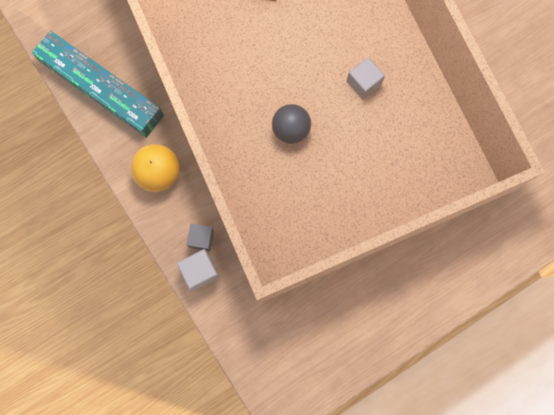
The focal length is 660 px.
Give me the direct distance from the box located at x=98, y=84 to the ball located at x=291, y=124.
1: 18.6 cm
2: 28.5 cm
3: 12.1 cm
2: 28.5 cm
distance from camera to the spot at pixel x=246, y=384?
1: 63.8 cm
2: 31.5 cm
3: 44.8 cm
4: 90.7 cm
4: 90.7 cm
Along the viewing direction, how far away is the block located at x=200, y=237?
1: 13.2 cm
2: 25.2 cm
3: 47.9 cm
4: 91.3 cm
4: 91.3 cm
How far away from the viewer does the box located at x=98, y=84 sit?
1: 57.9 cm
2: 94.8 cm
2: 94.8 cm
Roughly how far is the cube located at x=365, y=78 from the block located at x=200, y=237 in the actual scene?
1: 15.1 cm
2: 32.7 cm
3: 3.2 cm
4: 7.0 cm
2: 32.7 cm
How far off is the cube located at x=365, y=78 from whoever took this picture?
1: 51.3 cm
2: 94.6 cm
2: 94.6 cm
